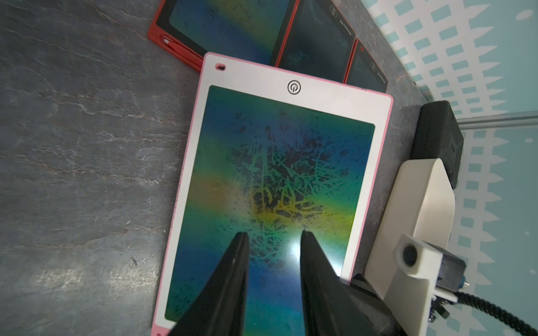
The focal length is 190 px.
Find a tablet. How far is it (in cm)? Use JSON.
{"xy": [286, 134], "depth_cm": 18.3}
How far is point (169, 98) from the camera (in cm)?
21.3
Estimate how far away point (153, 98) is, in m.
0.204
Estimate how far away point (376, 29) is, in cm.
42.5
